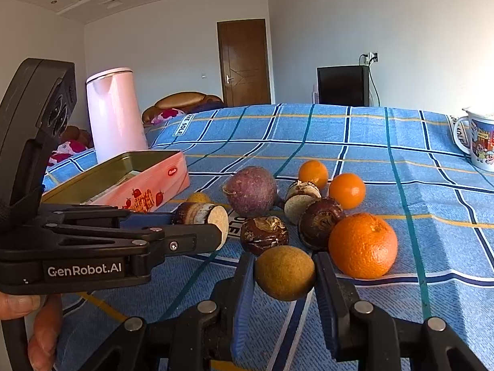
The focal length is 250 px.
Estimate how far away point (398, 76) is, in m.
1.36
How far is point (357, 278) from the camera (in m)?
0.16
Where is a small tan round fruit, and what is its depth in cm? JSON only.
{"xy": [284, 271], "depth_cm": 10.2}
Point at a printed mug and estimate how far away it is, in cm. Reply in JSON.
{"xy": [490, 135], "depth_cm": 27.7}
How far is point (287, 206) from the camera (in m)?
0.21
